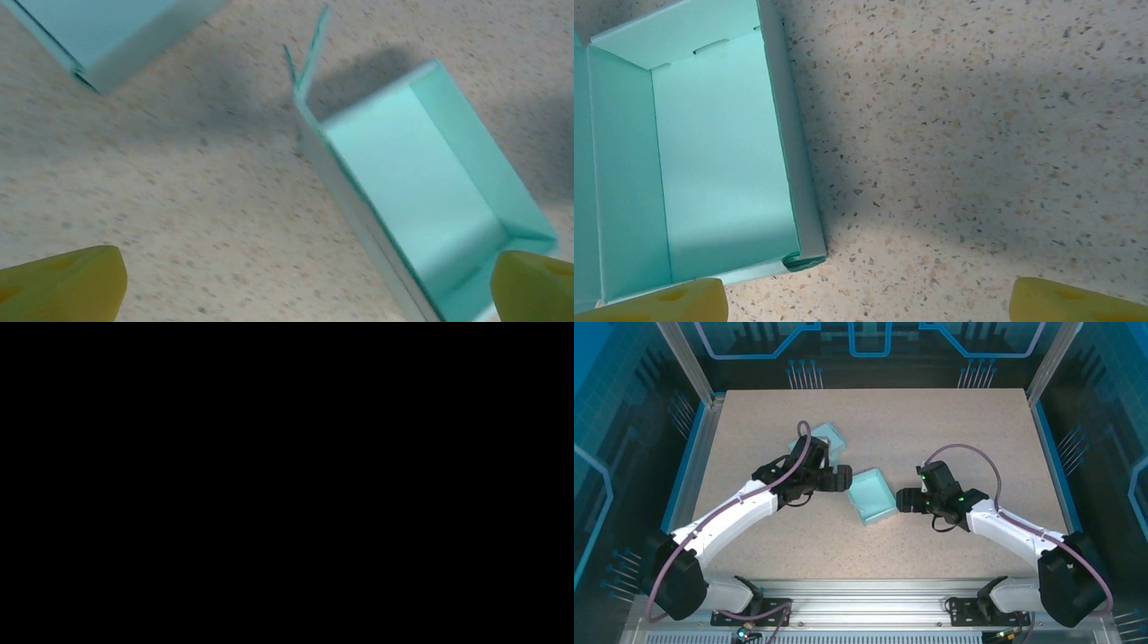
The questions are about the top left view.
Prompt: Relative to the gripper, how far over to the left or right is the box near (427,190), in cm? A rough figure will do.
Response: Estimate: 9 centimetres to the right.

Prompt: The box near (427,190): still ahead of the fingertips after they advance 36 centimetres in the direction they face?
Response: no

